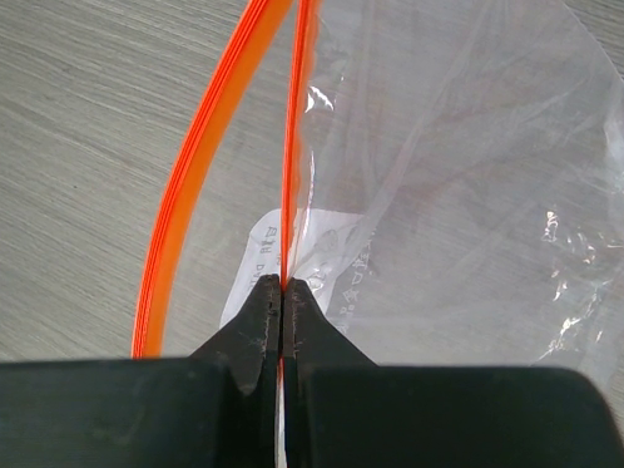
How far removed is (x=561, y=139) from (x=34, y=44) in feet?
1.276

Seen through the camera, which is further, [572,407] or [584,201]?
[584,201]

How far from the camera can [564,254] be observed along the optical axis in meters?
0.309

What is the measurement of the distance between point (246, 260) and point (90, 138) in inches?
6.12

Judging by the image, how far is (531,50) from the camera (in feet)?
0.982

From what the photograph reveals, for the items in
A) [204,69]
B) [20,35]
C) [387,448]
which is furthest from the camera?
[20,35]

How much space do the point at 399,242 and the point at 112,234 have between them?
21.7 cm

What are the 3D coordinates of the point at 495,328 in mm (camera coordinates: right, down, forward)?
(119, 61, 322)

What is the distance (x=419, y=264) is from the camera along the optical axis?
1.079ft

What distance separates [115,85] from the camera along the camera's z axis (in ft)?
1.188

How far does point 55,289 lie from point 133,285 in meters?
0.073

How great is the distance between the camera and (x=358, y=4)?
0.320 meters

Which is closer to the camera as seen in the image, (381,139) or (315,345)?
(315,345)

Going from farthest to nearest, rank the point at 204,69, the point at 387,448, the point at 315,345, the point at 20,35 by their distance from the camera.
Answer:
the point at 20,35
the point at 204,69
the point at 315,345
the point at 387,448

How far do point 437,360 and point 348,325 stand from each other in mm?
63

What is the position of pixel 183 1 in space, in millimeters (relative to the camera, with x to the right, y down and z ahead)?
(-92, -166, 344)

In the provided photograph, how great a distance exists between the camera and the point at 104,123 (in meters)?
0.367

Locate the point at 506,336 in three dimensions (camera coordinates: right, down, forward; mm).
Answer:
(126, 66, 321)

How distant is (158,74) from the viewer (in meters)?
0.353

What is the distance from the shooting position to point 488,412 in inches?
1.32

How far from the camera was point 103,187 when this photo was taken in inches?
14.65

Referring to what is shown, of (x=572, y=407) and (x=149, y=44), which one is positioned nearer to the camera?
(x=572, y=407)

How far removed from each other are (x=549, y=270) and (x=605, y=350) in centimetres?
5.8
